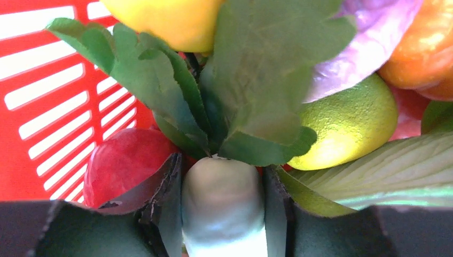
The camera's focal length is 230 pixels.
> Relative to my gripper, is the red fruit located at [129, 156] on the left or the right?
To grasp the red fruit located at [129, 156], the jaws have to slide left.
